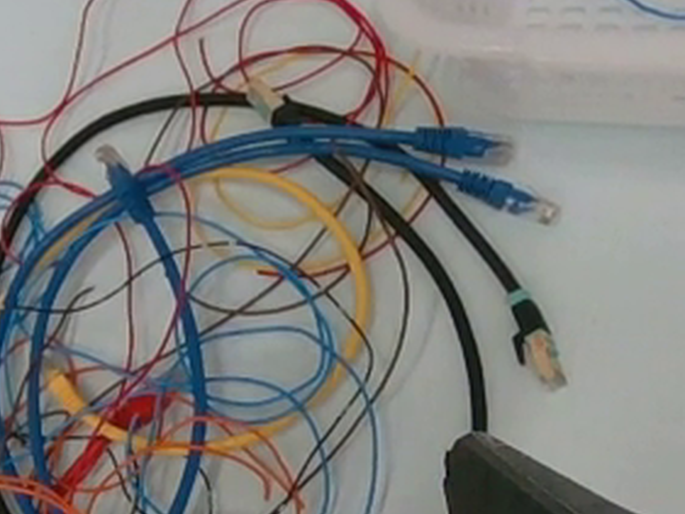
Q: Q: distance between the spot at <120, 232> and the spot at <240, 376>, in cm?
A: approx. 10.5 cm
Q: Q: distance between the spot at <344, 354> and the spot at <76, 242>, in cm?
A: approx. 14.5 cm
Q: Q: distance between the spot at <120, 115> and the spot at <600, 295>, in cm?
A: approx. 25.7 cm
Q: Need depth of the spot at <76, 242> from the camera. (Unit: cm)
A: approx. 45.8 cm
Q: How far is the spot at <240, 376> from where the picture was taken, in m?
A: approx. 0.425 m
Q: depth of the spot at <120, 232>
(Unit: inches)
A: approx. 18.6 in
